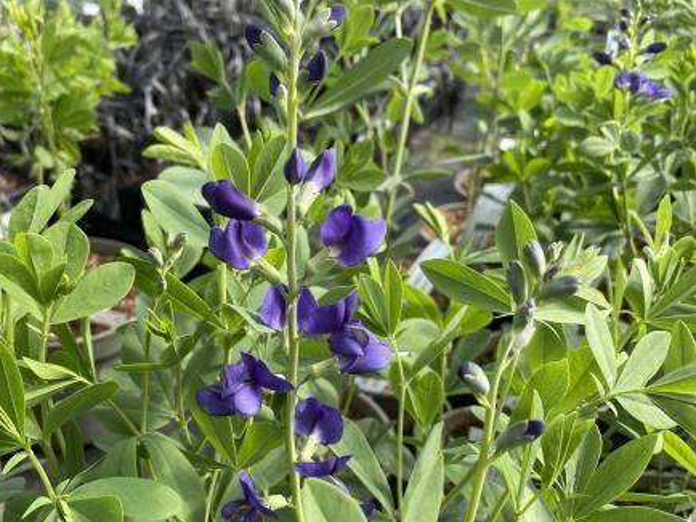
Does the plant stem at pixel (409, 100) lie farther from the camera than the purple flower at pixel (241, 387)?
Yes.

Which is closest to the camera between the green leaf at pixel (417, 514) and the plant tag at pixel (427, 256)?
The green leaf.

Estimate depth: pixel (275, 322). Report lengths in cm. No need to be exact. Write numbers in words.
Forty-nine centimetres.

